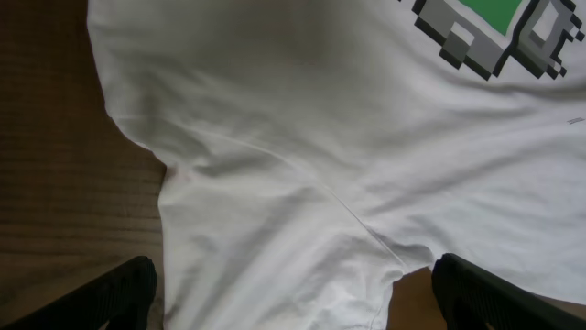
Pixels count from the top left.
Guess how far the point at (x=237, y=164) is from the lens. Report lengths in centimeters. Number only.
17.8

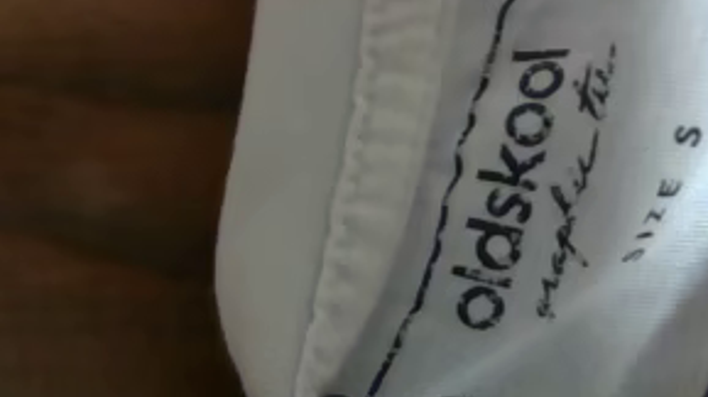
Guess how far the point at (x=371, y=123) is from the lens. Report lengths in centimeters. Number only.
9.2

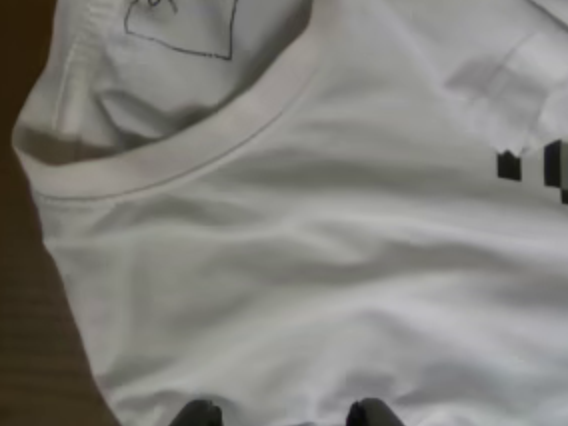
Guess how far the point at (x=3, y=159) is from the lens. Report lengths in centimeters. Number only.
23.3

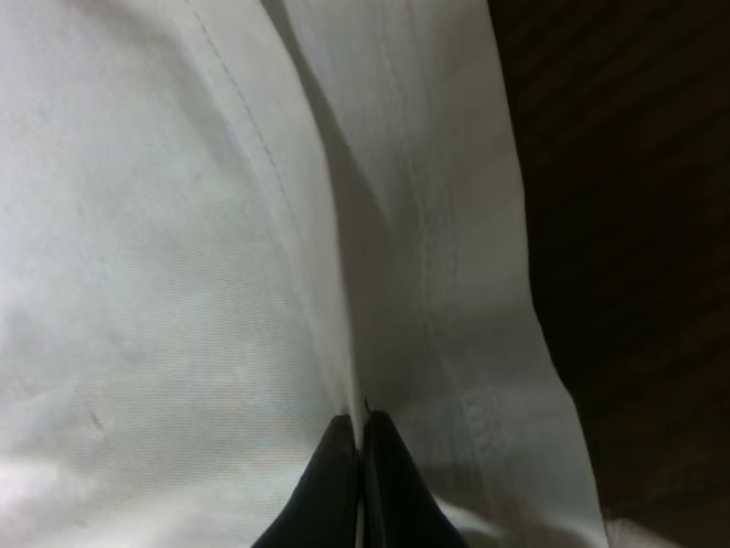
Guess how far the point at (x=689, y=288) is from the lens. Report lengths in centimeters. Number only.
7.3

